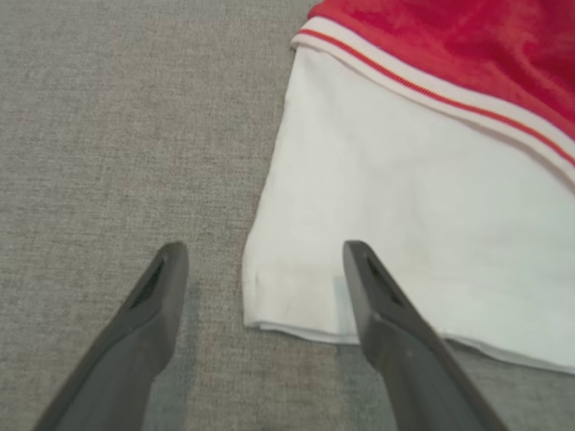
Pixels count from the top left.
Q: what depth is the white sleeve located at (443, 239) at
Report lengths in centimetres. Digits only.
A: 12.4
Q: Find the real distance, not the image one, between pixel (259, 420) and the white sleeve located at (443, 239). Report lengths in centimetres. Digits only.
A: 7.5
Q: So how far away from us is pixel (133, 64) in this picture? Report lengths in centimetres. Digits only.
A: 16.2
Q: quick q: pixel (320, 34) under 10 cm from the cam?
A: no
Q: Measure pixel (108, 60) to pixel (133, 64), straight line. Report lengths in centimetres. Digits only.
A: 1.2
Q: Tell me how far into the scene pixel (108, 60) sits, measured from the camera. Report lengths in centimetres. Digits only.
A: 16.3
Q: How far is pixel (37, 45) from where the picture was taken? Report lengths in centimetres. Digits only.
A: 16.6
